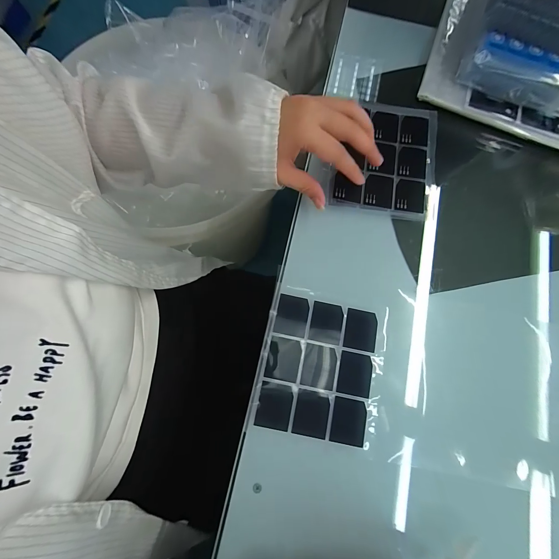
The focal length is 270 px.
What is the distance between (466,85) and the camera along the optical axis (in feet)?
1.057

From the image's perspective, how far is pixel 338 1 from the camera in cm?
60.8

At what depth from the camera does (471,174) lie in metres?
0.481

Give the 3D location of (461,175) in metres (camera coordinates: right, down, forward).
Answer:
(0.336, -0.191, 0.492)

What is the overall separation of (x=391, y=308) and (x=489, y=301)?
113 millimetres

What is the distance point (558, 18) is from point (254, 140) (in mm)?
339

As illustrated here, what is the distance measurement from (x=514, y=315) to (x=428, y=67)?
0.316 metres

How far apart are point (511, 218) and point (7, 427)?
2.324ft

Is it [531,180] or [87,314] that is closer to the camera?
[87,314]

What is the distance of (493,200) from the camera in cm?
48.9

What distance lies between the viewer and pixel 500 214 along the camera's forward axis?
0.494 m

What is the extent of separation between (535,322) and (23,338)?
451 millimetres

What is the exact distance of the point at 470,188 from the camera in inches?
19.60

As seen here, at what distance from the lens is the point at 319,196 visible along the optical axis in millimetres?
278

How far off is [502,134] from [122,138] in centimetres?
45.2

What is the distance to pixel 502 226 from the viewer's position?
1.643ft

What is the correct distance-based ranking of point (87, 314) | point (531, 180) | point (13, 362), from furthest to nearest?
1. point (531, 180)
2. point (87, 314)
3. point (13, 362)

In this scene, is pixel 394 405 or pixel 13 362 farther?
pixel 394 405

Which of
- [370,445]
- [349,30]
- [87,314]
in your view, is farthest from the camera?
[349,30]

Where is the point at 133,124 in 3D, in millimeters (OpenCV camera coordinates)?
(-148, -158, 271)

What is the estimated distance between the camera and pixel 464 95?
328 mm

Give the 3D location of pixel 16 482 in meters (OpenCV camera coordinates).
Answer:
(-0.171, 0.132, 0.173)

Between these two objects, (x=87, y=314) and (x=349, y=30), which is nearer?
(x=87, y=314)
